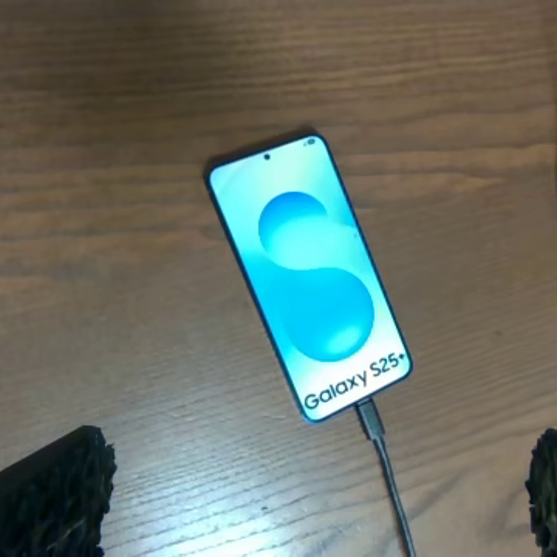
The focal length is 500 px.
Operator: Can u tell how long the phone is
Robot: 16.0 cm.
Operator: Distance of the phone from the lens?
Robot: 28.7 cm.
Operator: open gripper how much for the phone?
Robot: 7.4 cm.
